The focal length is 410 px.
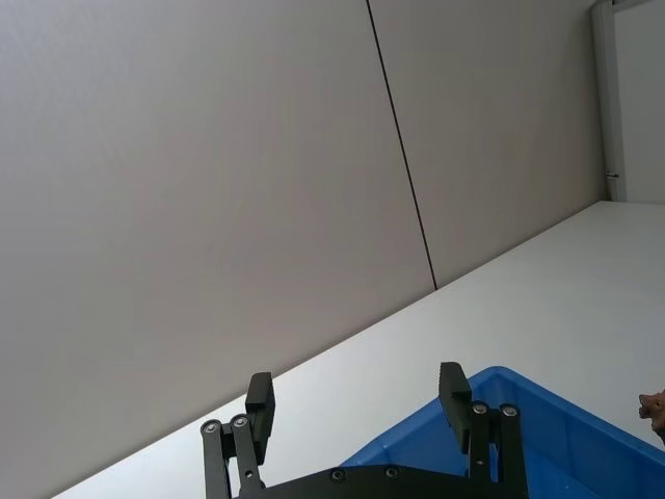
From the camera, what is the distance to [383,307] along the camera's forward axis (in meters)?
0.614

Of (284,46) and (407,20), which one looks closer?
(284,46)

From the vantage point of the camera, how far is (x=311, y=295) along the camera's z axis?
0.555 meters

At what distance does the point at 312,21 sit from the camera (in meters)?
0.506

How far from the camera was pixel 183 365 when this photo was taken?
19.20 inches

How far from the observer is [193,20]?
44.7 centimetres

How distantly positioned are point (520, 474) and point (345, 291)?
0.456 meters

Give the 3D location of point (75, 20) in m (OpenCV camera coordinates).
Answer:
(-0.255, -0.220, 0.400)

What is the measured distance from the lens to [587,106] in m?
0.729

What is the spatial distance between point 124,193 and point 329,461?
34.6 cm

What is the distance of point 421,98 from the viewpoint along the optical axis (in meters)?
0.588

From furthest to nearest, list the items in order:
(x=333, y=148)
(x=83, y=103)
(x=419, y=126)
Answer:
(x=419, y=126)
(x=333, y=148)
(x=83, y=103)

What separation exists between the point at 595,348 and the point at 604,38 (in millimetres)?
540

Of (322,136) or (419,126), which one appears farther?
(419,126)

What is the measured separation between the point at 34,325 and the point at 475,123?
0.629 metres

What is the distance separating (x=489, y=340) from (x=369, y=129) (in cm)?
31.5

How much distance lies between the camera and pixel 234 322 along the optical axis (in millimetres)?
510

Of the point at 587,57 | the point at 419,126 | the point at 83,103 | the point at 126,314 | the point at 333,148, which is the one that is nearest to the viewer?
the point at 83,103

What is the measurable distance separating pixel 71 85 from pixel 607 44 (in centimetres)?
78.3

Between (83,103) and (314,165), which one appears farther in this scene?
(314,165)

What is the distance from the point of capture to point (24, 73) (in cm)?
38.8

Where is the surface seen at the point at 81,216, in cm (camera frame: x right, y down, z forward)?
(-26.2, -2.8, 42.1)

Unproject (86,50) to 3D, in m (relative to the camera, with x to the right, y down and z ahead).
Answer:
(-0.249, -0.194, 0.407)
